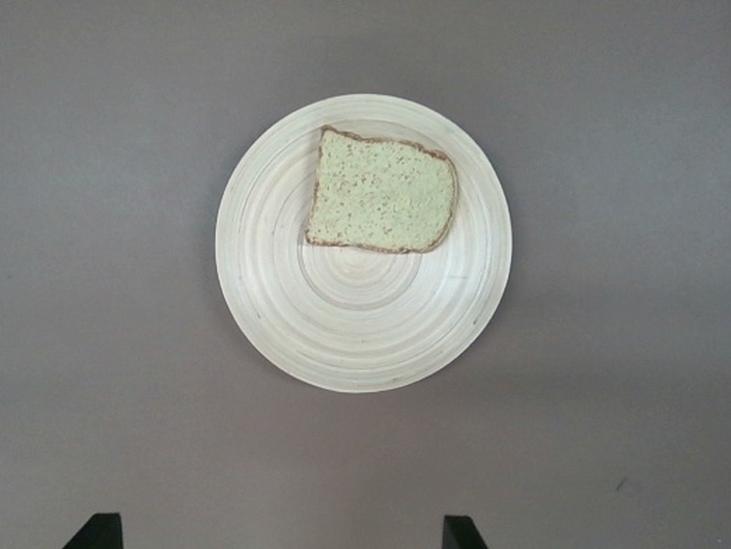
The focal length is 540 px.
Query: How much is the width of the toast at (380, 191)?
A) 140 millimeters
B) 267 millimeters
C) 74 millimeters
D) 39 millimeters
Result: A
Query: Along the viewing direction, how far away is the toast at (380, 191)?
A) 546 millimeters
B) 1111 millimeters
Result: A
